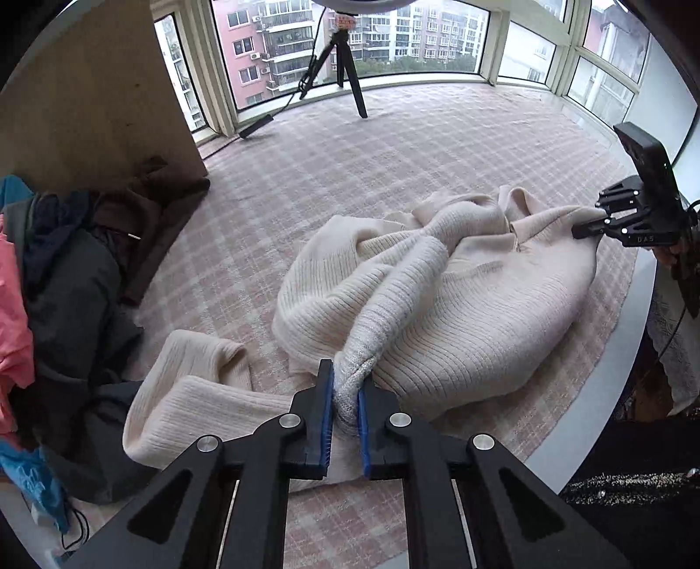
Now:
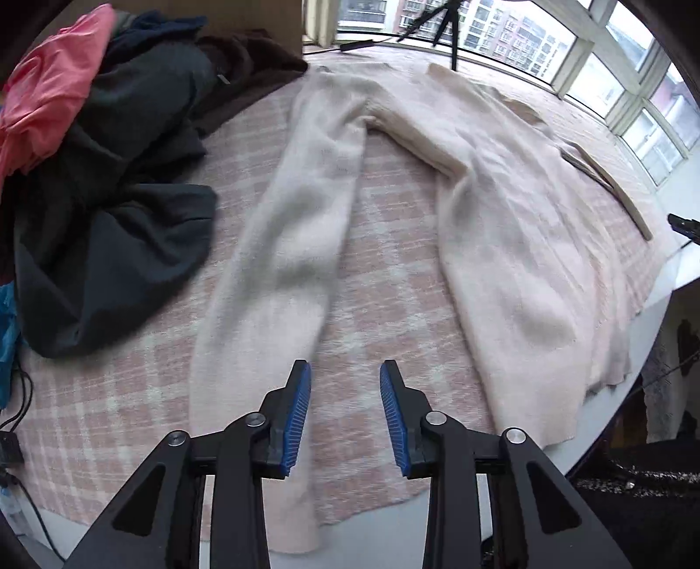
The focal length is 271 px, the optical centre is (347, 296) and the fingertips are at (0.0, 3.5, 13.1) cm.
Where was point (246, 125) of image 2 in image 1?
[165, 286]
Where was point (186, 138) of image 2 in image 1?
[121, 325]
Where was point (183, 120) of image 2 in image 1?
[112, 311]
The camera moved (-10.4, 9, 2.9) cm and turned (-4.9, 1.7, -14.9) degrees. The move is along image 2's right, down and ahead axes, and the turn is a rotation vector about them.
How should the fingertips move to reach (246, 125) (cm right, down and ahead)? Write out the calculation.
Same point in image 1: (165, 286)
Lens distortion: too large to triangulate
Estimated depth ≈ 22.8 cm
Right of the camera ≈ -10.6 cm
Down from the camera ≈ -17.9 cm
From the fingertips = (right, down, depth) - fingertips = (-10.6, -17.9, 22.8) - (0.0, 3.5, 13.1) = (-10.6, -21.4, 9.7) cm
Would closing now pinch that exact spot? no
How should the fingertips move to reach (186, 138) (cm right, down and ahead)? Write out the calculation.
Same point in image 1: (121, 325)
Lens distortion: too large to triangulate
Estimated depth ≈ 17.6 cm
Right of the camera ≈ -14.1 cm
Down from the camera ≈ -13.9 cm
From the fingertips = (right, down, depth) - fingertips = (-14.1, -13.9, 17.6) - (0.0, 3.5, 13.1) = (-14.1, -17.4, 4.5) cm
Would closing now pinch that exact spot? no
